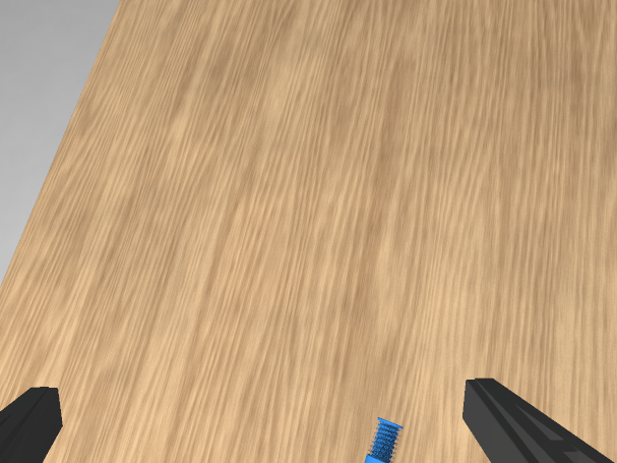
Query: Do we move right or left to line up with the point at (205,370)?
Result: My answer: left.
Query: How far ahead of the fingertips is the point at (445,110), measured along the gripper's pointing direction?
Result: Around 18.4 cm to go.
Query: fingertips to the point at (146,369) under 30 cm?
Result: Yep.
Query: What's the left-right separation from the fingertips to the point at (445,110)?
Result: It comes to 10.8 cm right.
